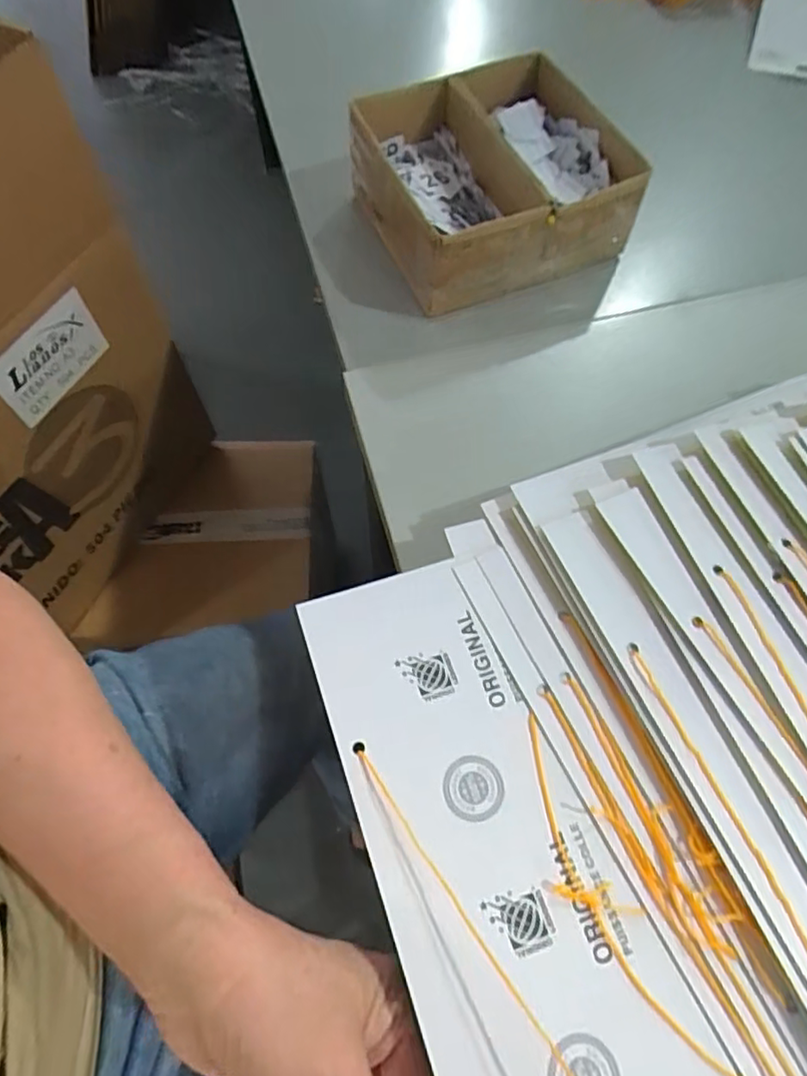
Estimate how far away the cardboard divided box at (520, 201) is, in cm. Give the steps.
Endpoints: (379, 238), (640, 152)
Physical size ≈ 20.3 cm
Apparent size = √((640 − 379)² + (238 − 152)²) = 275 px
Focal length ≈ 610 px
Distance = focal length × physical size / apparent size = 610 × 20.3 / 275 = 45.0 cm
